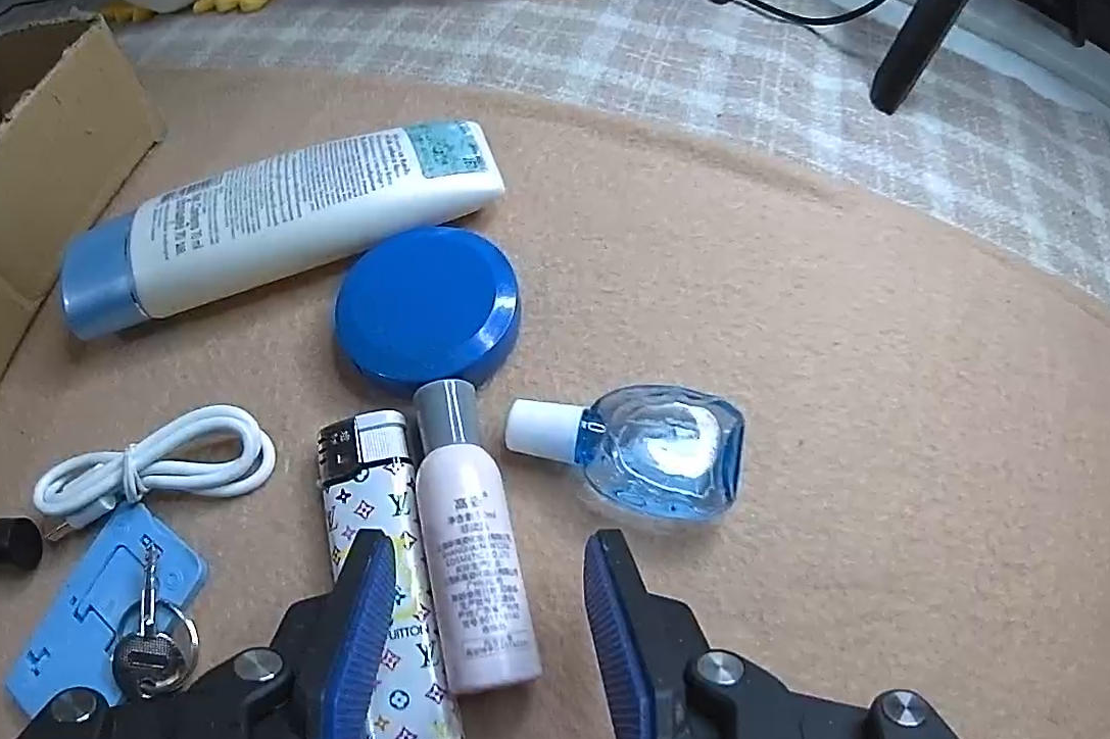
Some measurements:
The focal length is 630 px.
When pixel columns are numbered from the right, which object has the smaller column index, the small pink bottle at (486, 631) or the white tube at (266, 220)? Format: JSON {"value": "the small pink bottle"}
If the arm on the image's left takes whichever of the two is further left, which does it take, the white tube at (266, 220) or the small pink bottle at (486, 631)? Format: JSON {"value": "the white tube"}
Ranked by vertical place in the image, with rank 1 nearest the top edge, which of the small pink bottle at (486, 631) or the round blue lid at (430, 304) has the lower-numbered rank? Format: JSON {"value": "the round blue lid"}
